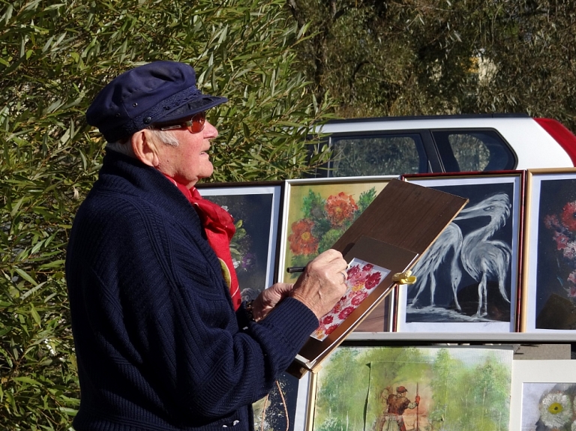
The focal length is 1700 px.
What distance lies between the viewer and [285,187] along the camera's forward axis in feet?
31.2

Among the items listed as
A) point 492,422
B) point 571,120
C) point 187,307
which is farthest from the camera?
point 571,120

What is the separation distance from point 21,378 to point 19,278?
754mm

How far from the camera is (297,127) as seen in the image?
9255 millimetres

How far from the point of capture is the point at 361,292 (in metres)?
5.04

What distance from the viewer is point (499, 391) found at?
21.0 ft

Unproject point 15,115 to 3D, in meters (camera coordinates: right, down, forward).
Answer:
(-1.18, -0.43, 7.34)

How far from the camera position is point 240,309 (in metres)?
4.88

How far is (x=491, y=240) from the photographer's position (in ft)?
28.2

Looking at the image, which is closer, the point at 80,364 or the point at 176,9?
the point at 80,364

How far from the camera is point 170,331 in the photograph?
12.2 ft

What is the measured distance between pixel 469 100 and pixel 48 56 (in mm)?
16508

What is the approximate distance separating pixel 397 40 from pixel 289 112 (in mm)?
14212

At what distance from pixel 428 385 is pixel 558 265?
1.65 m

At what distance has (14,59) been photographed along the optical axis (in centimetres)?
726

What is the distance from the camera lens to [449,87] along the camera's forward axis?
77.4 ft

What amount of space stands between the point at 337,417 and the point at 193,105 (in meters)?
2.98

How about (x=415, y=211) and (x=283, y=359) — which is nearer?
(x=283, y=359)

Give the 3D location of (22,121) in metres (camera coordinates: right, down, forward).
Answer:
(-1.06, -0.38, 6.76)

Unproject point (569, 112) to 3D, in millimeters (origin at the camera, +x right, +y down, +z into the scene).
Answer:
(3707, -1352, 22354)

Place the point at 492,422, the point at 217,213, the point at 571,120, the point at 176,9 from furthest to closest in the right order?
the point at 571,120
the point at 176,9
the point at 492,422
the point at 217,213

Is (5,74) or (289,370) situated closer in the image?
(289,370)

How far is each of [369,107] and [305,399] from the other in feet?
54.0
